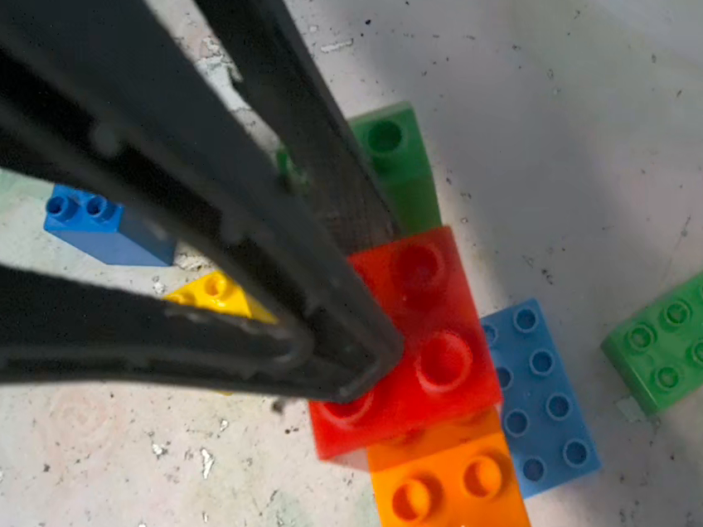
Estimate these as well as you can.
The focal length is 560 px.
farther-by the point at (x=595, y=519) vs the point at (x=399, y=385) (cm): 10.6
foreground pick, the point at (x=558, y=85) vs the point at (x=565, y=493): point at (x=565, y=493)
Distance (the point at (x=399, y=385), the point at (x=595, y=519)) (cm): 15.3
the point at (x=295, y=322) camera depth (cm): 7.7
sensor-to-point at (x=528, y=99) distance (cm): 26.2
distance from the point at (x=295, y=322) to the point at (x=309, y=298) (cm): 0.4
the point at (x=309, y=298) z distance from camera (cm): 7.6
